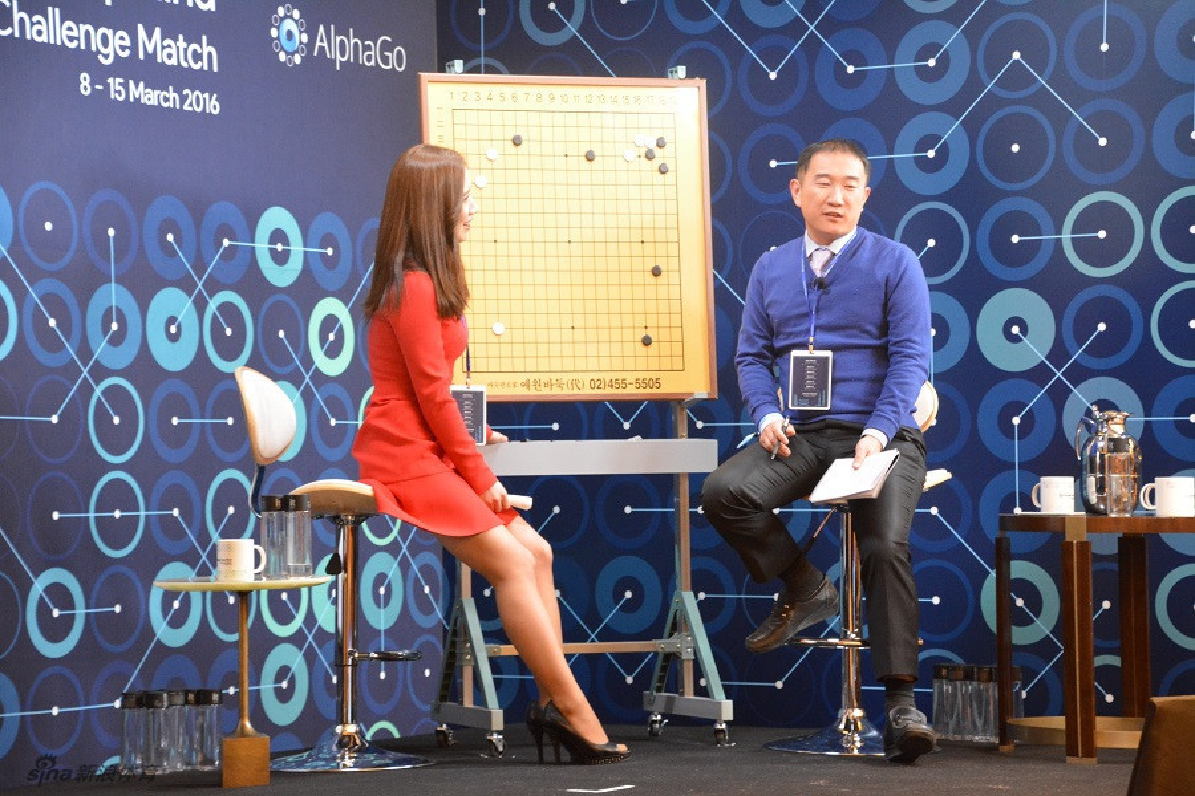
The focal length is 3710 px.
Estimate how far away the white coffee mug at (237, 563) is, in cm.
851.0
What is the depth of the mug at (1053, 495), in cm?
893.2
